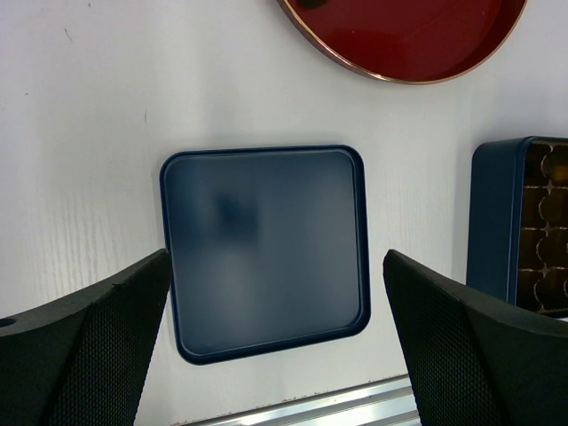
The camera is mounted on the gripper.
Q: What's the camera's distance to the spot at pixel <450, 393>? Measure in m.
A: around 0.093 m
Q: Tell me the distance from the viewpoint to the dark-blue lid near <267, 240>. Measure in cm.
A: around 31.5 cm
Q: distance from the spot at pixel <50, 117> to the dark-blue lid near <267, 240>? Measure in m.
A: around 0.197 m
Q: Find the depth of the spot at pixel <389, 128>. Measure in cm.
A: around 34.4 cm
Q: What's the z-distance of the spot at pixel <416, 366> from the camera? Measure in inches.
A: around 4.5 in
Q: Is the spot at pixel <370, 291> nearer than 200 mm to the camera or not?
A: no
